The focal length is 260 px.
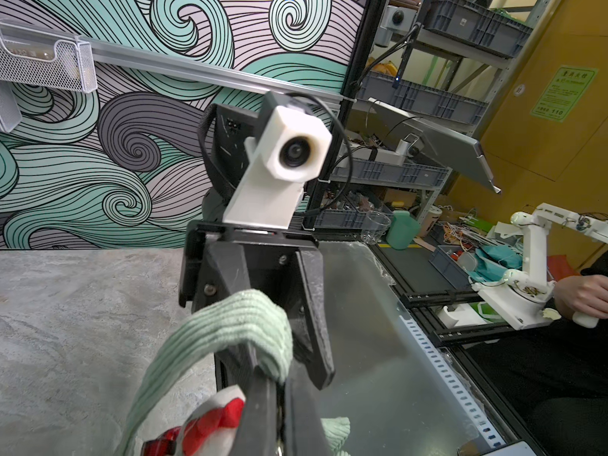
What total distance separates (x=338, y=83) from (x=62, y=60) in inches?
21.72

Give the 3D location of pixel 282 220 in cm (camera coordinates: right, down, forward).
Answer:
(-1.7, -0.5, 19.2)

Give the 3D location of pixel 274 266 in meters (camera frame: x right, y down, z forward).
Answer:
(-0.022, 0.026, 0.180)

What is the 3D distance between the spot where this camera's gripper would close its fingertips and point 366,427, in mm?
475

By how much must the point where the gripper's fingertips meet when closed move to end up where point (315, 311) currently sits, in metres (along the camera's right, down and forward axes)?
(0.015, -0.006, 0.057)

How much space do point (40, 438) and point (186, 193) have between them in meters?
0.51

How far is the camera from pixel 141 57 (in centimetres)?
46.6

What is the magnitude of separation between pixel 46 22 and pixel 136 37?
143 millimetres

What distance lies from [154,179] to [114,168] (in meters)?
0.09

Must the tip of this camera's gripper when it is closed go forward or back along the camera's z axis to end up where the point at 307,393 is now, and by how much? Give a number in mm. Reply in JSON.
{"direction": "back", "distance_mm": 17}

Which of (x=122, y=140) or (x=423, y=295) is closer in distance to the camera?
(x=122, y=140)

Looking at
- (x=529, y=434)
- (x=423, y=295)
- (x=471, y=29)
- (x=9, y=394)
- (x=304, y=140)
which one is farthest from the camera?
(x=471, y=29)

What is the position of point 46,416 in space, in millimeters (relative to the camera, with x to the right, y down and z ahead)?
(-379, 260, 334)

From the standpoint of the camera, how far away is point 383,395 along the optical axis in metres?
0.52

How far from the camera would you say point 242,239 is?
16.2 centimetres

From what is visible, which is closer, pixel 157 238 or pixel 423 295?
pixel 157 238

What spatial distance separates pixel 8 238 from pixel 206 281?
2.600 ft

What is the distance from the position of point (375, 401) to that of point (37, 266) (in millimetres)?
765

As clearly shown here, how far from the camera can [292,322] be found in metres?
0.18

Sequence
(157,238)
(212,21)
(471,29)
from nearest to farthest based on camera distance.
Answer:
1. (212,21)
2. (157,238)
3. (471,29)

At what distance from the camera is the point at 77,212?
0.59 meters

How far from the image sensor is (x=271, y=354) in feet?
0.28

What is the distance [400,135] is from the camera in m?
0.83

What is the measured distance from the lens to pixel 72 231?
1.992ft

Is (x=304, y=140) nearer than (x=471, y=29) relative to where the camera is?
Yes

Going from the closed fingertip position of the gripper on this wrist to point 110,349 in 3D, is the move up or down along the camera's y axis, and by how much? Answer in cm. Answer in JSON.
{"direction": "down", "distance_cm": 15.5}

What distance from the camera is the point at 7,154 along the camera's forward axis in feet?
1.58
